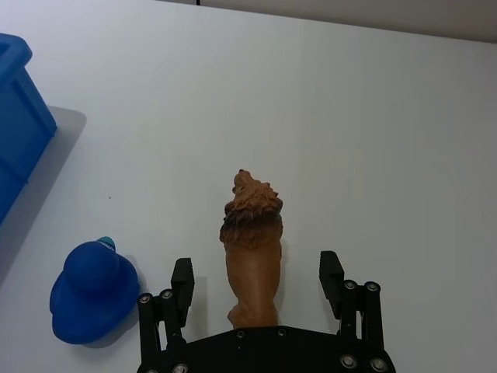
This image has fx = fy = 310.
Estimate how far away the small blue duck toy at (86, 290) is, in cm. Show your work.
Real size ≈ 4.3 cm
Endpoints: (64, 264), (116, 327)
Apparent size = √((116 − 64)² + (327 − 264)²) = 82 px
Distance = focal length × real size ÷ apparent size = 310 × 4.3 ÷ 82 = 16.3 cm
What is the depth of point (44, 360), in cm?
16.4
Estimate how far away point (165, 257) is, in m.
0.20
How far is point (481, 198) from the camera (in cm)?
24.9
